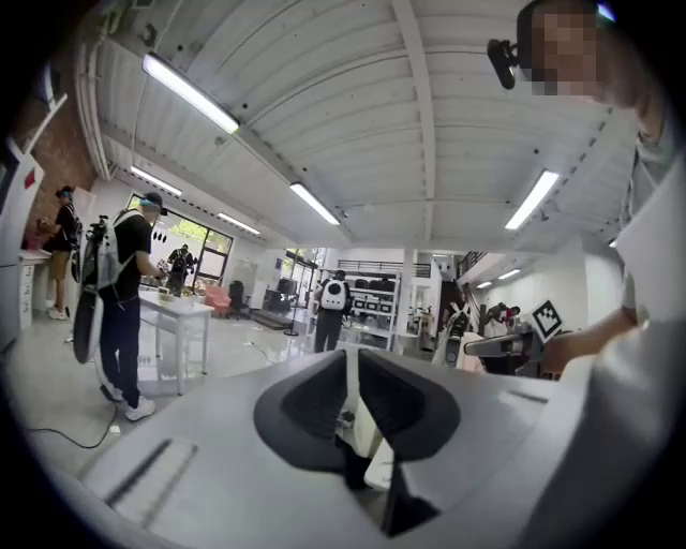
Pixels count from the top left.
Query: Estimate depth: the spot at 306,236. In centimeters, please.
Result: 475.9cm.
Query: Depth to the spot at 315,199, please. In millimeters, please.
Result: 2240mm.
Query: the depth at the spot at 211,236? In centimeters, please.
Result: 394.0cm.
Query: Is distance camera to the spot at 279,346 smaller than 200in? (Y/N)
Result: Y.
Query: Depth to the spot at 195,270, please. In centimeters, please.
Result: 366.4cm.
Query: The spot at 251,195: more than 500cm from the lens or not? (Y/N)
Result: N.
